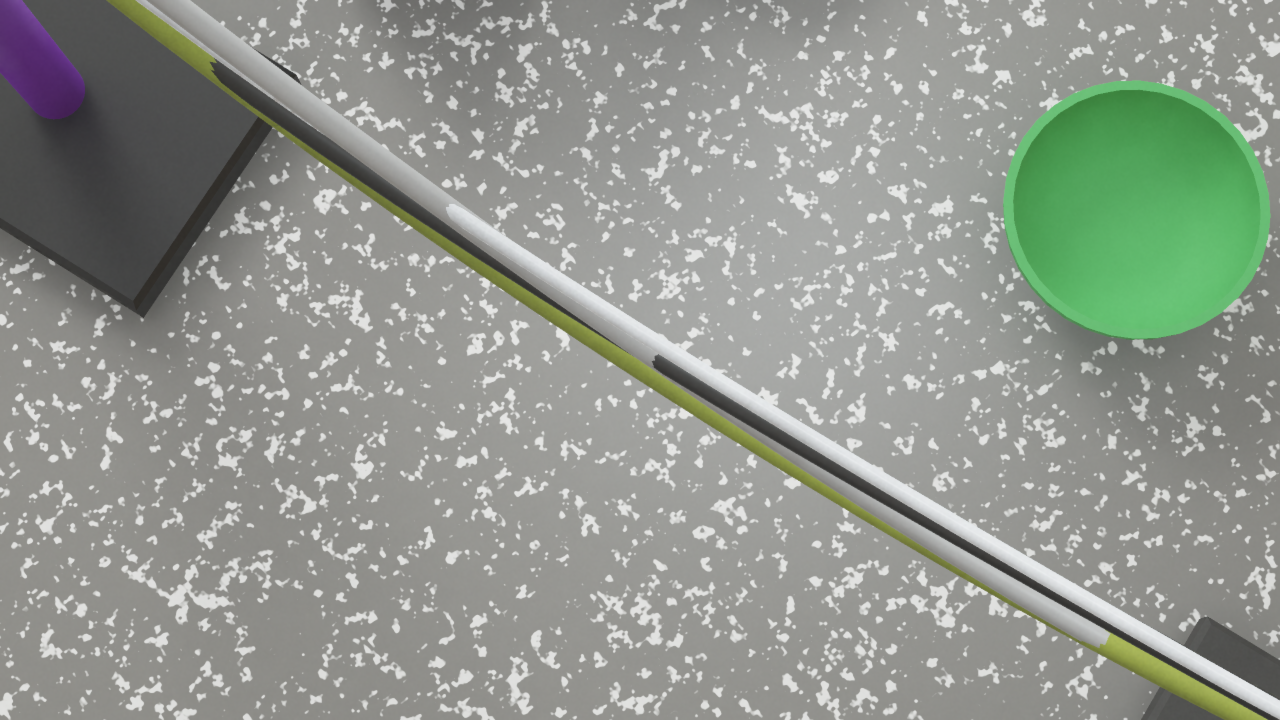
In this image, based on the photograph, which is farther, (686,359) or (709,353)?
(709,353)

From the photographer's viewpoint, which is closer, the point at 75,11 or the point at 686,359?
the point at 686,359

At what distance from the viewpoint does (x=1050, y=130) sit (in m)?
0.735

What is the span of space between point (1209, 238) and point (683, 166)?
169mm

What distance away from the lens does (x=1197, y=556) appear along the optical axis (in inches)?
28.74

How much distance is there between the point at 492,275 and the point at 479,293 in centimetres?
17.8

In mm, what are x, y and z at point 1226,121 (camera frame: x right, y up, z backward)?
(183, 74, -728)

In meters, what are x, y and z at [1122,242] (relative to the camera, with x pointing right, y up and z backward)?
(0.154, 0.038, -0.745)

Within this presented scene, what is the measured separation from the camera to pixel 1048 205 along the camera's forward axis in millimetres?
746

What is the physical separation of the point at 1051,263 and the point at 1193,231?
0.047 metres

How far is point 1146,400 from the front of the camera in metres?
0.740

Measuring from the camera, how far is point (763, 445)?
22.65 inches

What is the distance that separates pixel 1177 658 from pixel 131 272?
367 mm

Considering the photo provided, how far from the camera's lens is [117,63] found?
29.41 inches

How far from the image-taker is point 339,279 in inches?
29.47

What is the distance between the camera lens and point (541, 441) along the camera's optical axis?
0.738m
